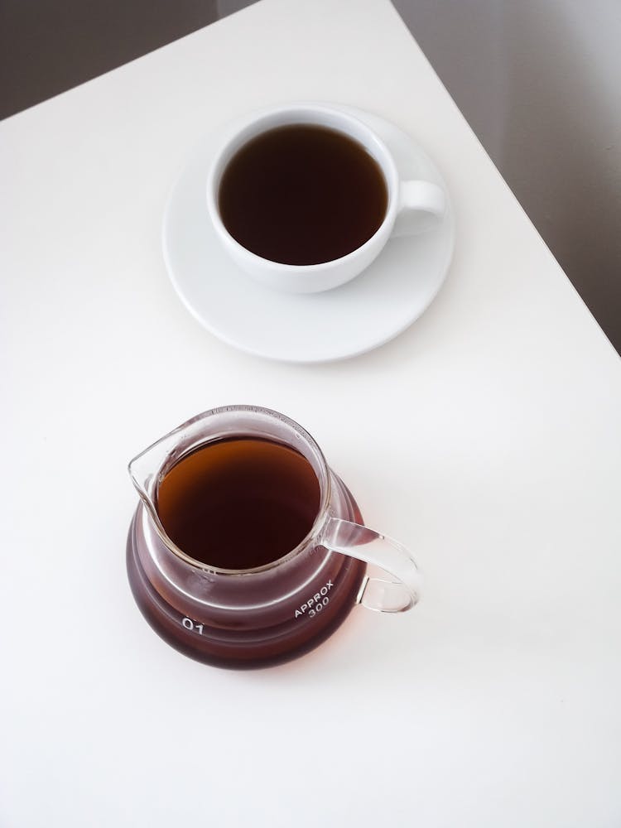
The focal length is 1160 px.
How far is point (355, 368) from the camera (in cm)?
60.2
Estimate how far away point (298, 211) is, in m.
0.610
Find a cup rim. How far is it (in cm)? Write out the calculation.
Location: (271, 122)
Edge pixels: (210, 169), (397, 189)
Span in the image = √((397 − 210)² + (189 − 169)²) = 188 px
Actual span ≈ 9.5 cm
Depth = focal length × actual span ÷ span in the image = 1160 × 9.5 ÷ 188 = 58.6 cm
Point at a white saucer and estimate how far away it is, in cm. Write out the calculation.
Location: (305, 313)
Edge pixels: (170, 276), (444, 273)
Span in the image = √((444 − 170)² + (276 − 273)²) = 274 px
Actual span ≈ 14.1 cm
Depth = focal length × actual span ÷ span in the image = 1160 × 14.1 ÷ 274 = 59.7 cm
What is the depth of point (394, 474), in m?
0.584
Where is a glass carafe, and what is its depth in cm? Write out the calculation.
Location: (266, 589)
Edge pixels: (132, 522), (415, 602)
Span in the image = √((415 − 132)² + (602 − 522)²) = 294 px
Actual span ≈ 13.0 cm
Depth = focal length × actual span ÷ span in the image = 1160 × 13.0 ÷ 294 = 51.3 cm
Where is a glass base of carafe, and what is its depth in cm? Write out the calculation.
Location: (247, 639)
Edge pixels: (150, 624), (355, 603)
Span in the image = √((355 − 150)² + (624 − 603)²) = 206 px
Actual span ≈ 9.3 cm
Depth = focal length × actual span ÷ span in the image = 1160 × 9.3 ÷ 206 = 52.4 cm
